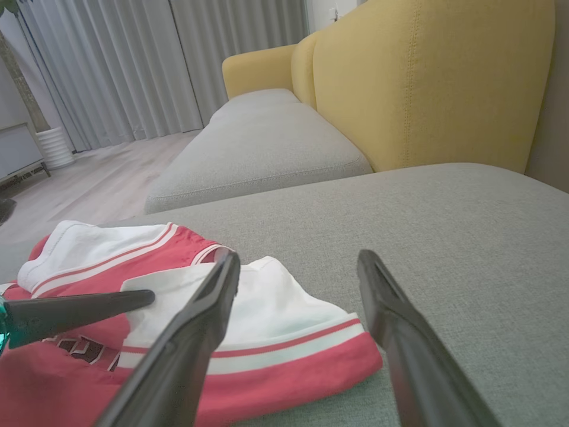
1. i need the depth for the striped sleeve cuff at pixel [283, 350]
18.1 cm.
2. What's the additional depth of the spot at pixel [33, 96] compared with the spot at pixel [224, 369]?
287.7 cm.
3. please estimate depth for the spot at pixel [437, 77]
54.1 cm.
